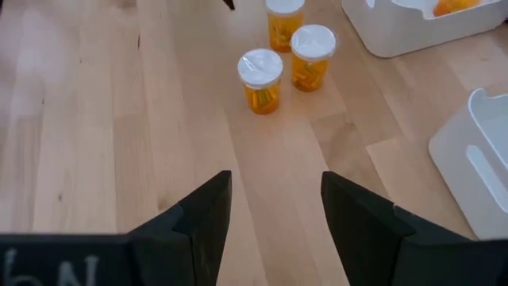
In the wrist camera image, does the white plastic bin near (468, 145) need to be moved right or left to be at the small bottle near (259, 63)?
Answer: Left
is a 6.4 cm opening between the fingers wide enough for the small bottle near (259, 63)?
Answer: Yes
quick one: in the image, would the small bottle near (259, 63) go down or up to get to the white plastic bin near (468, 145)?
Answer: Down
